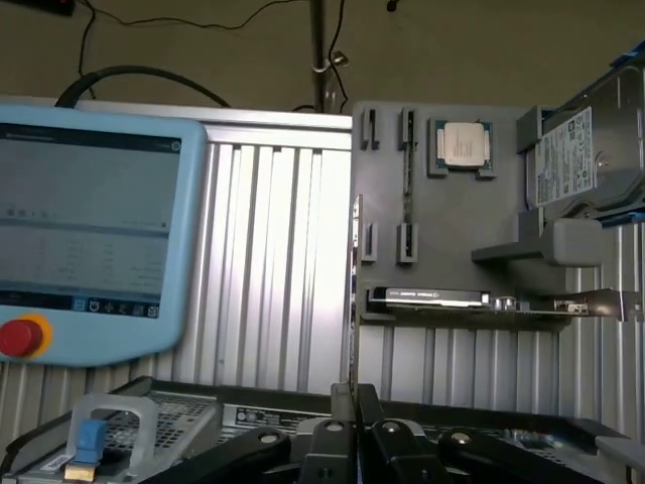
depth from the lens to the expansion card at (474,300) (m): 0.295
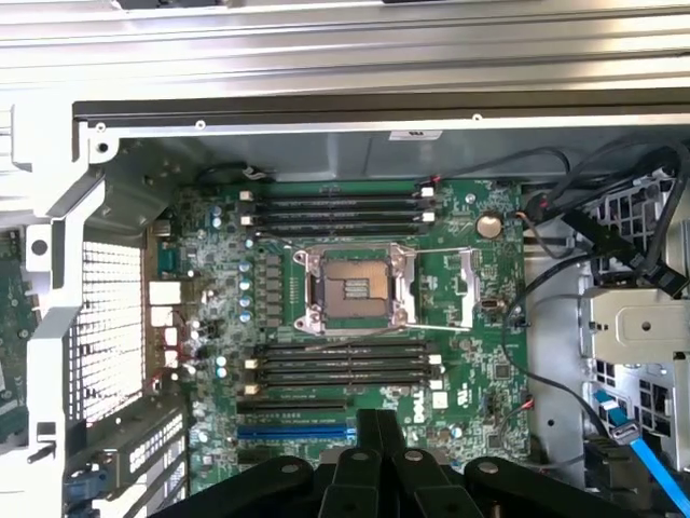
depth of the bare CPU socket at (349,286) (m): 0.357
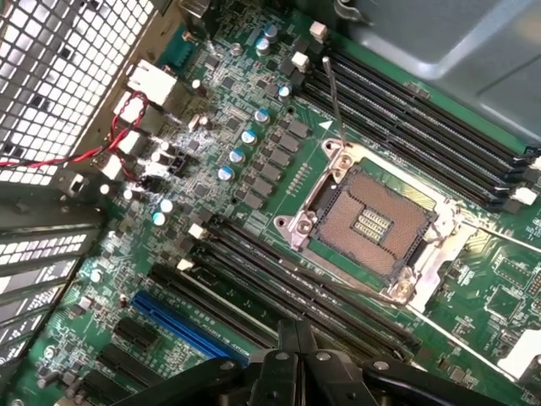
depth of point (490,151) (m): 0.198
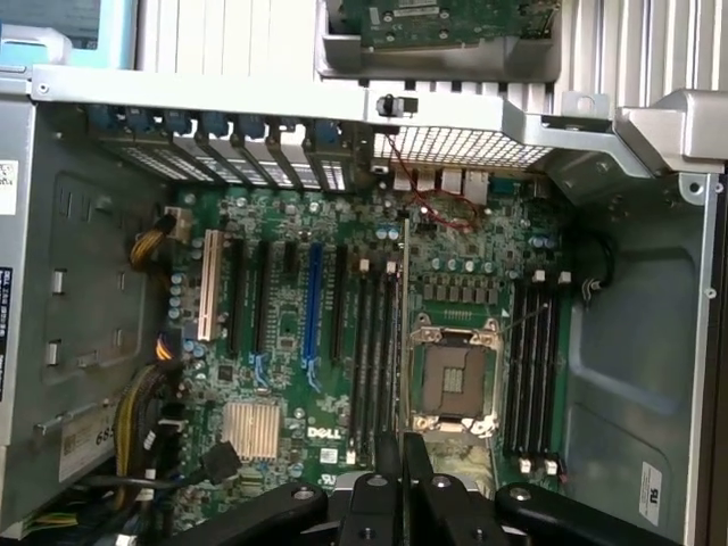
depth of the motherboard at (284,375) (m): 0.360
